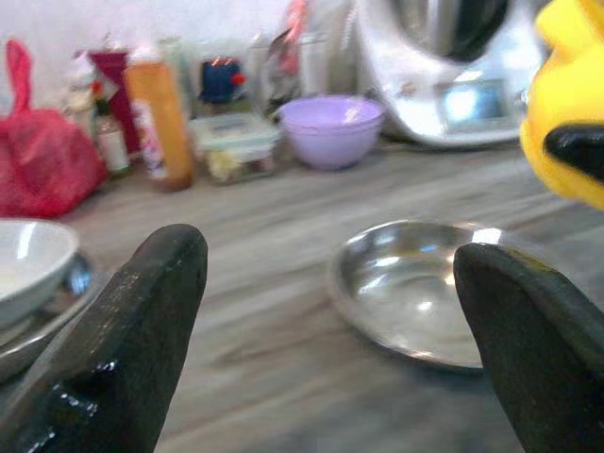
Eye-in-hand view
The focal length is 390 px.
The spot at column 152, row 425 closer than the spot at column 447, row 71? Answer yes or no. Yes.
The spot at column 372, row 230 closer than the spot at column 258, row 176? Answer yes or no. Yes.
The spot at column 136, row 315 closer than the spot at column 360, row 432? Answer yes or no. Yes.
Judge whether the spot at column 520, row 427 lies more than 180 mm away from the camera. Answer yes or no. No.
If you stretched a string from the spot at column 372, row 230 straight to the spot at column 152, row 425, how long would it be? 251 mm.
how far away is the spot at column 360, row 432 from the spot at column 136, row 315 170 mm.
